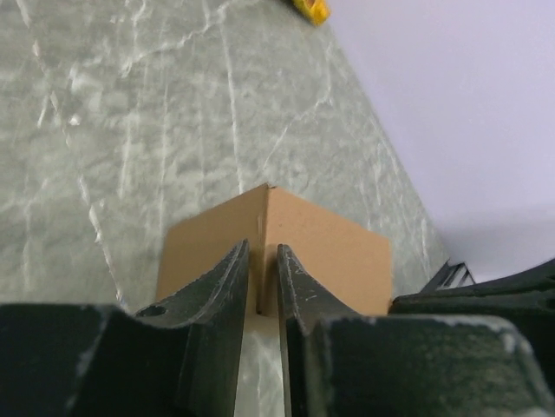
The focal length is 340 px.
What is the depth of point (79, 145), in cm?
22.1
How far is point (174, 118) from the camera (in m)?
0.291
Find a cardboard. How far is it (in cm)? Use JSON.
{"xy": [343, 255], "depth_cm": 18.4}
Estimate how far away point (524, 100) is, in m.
0.575
